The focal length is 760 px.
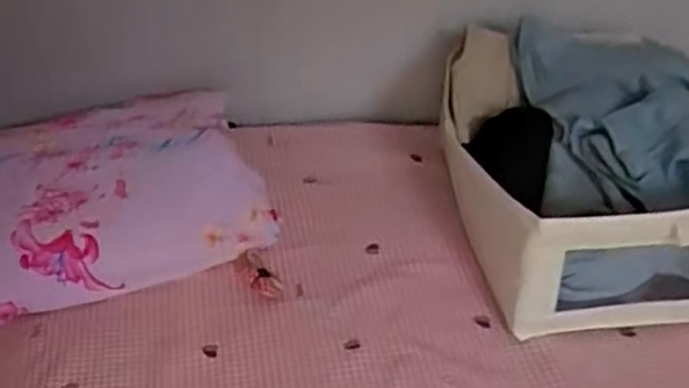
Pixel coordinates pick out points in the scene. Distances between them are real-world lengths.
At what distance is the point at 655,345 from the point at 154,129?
643 millimetres

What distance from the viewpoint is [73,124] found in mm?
976

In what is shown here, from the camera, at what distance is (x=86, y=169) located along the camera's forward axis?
36.23 inches

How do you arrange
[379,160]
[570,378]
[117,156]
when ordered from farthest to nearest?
[379,160] > [117,156] > [570,378]

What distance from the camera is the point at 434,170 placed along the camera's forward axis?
1115 millimetres

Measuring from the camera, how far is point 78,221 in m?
0.886

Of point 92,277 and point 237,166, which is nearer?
point 92,277

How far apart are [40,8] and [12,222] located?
255mm

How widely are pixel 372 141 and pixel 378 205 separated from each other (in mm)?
136

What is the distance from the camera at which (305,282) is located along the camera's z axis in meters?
0.952

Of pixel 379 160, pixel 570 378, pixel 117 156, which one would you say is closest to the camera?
pixel 570 378

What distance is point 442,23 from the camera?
1067 millimetres

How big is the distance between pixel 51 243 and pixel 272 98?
0.389 meters

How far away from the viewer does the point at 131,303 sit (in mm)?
883

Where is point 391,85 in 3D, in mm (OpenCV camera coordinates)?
(64, -156, 1143)

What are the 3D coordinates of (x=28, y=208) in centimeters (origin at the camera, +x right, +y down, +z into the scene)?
(-38.4, 1.6, 88.6)

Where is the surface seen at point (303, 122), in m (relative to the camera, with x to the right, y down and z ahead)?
(-0.065, -0.109, 1.183)

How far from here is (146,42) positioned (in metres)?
0.855

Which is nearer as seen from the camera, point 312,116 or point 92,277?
point 92,277

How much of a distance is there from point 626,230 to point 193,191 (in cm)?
48.4

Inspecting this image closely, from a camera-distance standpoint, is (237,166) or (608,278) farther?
(237,166)

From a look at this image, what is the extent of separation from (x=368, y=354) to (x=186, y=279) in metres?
0.239

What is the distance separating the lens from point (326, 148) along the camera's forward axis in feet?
3.598
